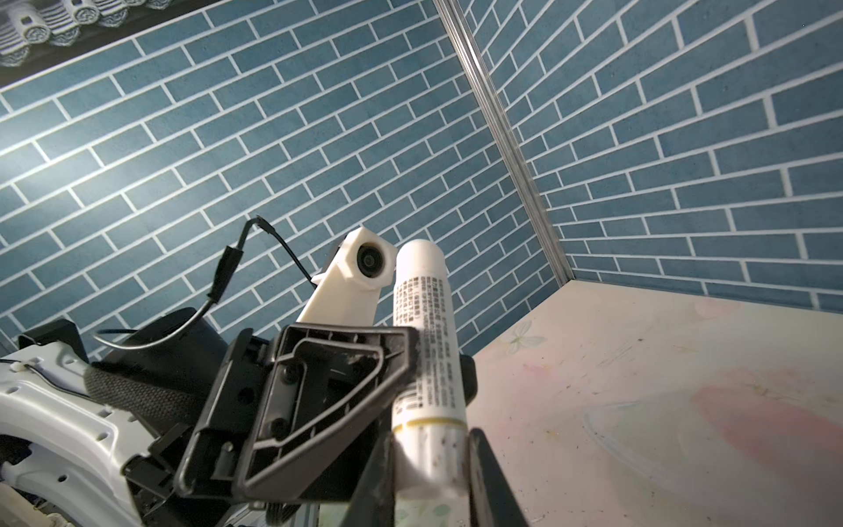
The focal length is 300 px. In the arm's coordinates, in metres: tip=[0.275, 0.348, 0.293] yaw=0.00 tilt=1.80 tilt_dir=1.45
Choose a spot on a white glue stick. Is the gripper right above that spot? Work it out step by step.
White glue stick: at (428, 409)
Spot straight below the gripper: (425, 446)
Offset right in the picture ~ 0.007 m
Offset up in the picture ~ -0.001 m
Picture right, in the arm's axes = (cos(yaw), sin(yaw)) = (cos(0.00), sin(0.00)) = (1.000, 0.000)
Picture up, in the arm's axes = (-sin(yaw), cos(yaw)) = (0.000, 1.000)
Move = offset right * picture right + offset up * picture up = 0.007 * (1.000, 0.000) + (-0.001) * (0.000, 1.000) = (0.007, -0.001) m
Target = tip + move = (0.275, 0.348) + (0.007, -0.001) = (0.282, 0.347) m
Distance to move = sqrt(0.007**2 + (-0.001)**2) = 0.007 m
Lined up (within 0.02 m)? 0.007 < 0.02, so yes
